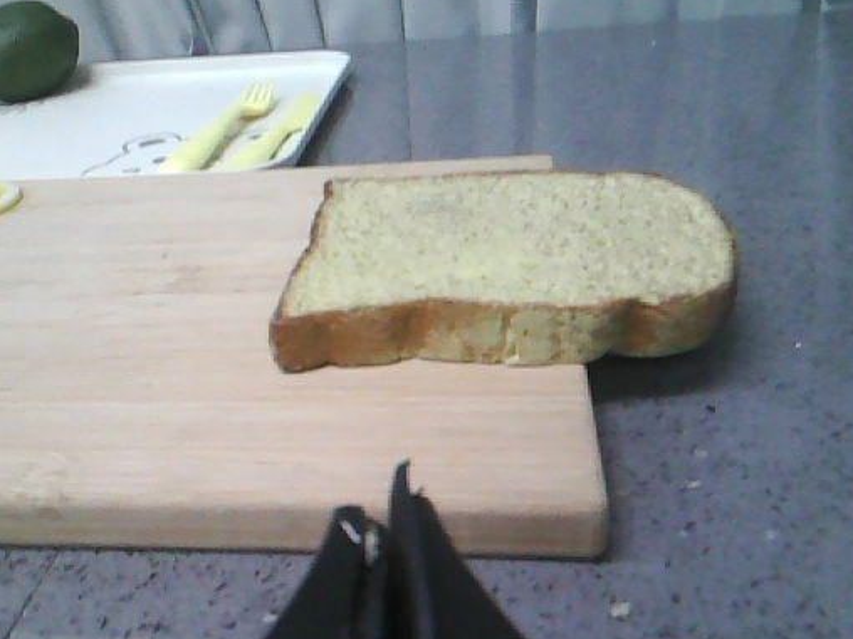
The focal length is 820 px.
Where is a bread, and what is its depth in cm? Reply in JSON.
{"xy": [514, 267], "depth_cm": 26.6}
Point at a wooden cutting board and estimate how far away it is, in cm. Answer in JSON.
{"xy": [59, 376], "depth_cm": 26.2}
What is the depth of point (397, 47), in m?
0.703
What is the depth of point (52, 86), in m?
0.638
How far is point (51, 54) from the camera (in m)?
0.623
